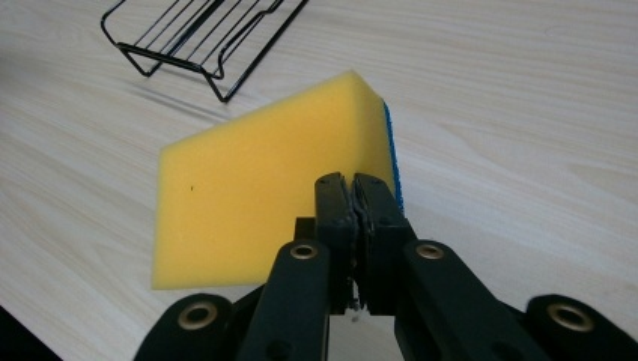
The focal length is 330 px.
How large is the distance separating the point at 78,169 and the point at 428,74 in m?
0.31

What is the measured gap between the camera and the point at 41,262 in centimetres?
24.8

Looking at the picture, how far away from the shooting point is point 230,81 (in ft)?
1.01

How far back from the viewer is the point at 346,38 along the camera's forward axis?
309 millimetres

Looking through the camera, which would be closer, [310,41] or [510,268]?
[510,268]

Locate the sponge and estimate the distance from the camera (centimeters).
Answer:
[256, 203], 14.0 centimeters

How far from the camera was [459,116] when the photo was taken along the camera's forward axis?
9.63 inches

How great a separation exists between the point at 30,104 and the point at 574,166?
1.629 ft

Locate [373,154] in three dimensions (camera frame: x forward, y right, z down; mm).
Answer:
(130, 22, -10)

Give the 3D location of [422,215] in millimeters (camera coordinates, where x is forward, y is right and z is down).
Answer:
(213, 67, 23)

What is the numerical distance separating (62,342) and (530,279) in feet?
0.97

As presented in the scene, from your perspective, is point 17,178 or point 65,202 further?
point 17,178

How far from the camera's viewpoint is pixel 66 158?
296 mm

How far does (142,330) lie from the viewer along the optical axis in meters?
0.21

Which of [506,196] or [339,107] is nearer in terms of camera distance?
[339,107]

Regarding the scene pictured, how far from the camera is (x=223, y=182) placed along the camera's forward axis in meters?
0.16

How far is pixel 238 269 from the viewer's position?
5.43 inches

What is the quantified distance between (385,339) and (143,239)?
0.601 feet
